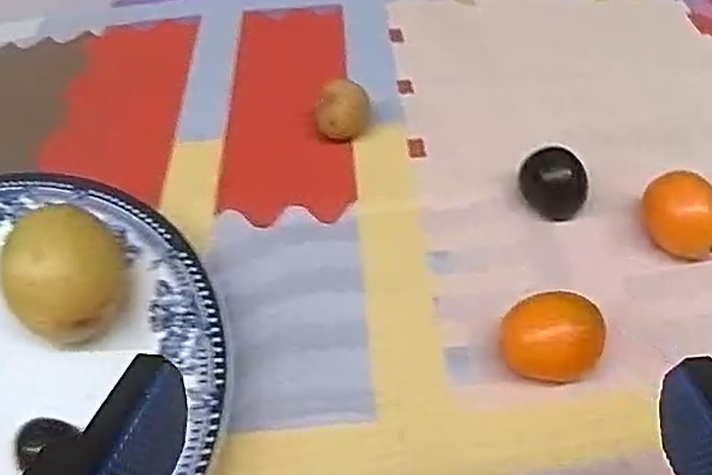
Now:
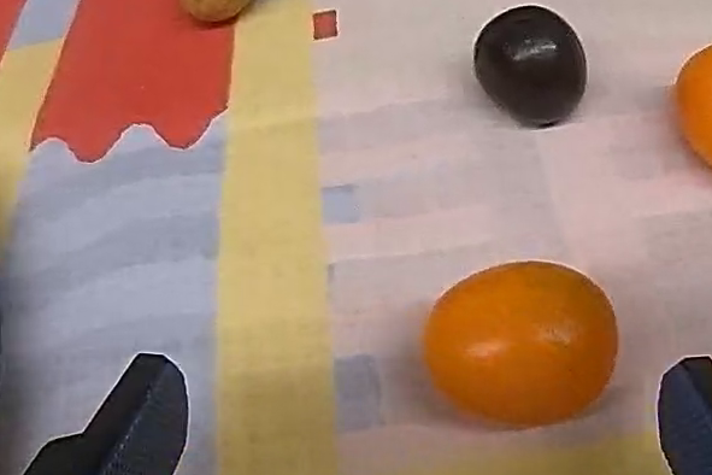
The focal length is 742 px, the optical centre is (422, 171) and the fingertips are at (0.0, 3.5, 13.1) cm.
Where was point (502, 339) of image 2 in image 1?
[544, 332]
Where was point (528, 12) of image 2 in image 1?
[553, 150]
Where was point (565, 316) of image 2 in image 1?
[581, 317]
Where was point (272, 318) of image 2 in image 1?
[402, 326]
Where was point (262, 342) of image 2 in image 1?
[396, 339]
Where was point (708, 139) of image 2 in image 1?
[662, 231]
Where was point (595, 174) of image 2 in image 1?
[595, 249]
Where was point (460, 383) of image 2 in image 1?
[523, 353]
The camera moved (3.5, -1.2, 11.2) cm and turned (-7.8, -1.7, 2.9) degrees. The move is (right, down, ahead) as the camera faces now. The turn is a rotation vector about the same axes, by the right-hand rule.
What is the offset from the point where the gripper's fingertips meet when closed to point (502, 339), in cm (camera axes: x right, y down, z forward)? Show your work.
In image 1: (544, 332)
Lens distortion: small
Without the rotation = (544, 332) rotated by (7.8, 1.7, -2.9) degrees = (570, 222)
Shift in y = 222 − 339 = -117 px
Pixels from centre = 222 − 171 = 51 px
Depth = (focal length × move down − pixels from centre × move ahead) ÷ shift = (742 × (-1.2) − 51 × 11.2) ÷ (-117) = (-890.4 − 571.2) ÷ (-117) = -1461.6 ÷ (-117) = 12.5 cm
Right of the camera = (x − centre x) × depth ÷ focal length = (502 − 422) × 12.5 ÷ 742 = 1.3 cm
Down from the camera = (y − centre y) × depth ÷ focal length = (339 − 171) × 12.5 ÷ 742 = 2.8 cm
Offset = (right, down, depth) − fingertips = (1.3, 2.8, 12.5) − (0.0, 3.5, 13.1) = (1.3, -0.7, -0.6) cm
Is that point where the fingertips would close? yes
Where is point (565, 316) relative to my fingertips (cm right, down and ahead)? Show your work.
In image 1: (581, 317)
Lens distortion: small
Without the rotation = (581, 317) rotated by (7.8, 1.7, -2.9) degrees = (606, 206)
Shift in y = 206 − 316 = -110 px
Pixels from centre = 206 − 171 = 35 px
Depth = (focal length × move down − pixels from centre × move ahead) ÷ shift = (742 × (-1.2) − 35 × 11.2) ÷ (-110) = (-890.4 − 392) ÷ (-110) = -1282.4 ÷ (-110) = 11.7 cm
Right of the camera = (x − centre x) × depth ÷ focal length = (565 − 422) × 11.7 ÷ 742 = 2.3 cm
Down from the camera = (y − centre y) × depth ÷ focal length = (316 − 171) × 11.7 ÷ 742 = 2.3 cm
Offset = (right, down, depth) − fingertips = (2.3, 2.3, 11.7) − (0.0, 3.5, 13.1) = (2.3, -1.2, -1.4) cm
Is that point where the fingertips would close? maybe
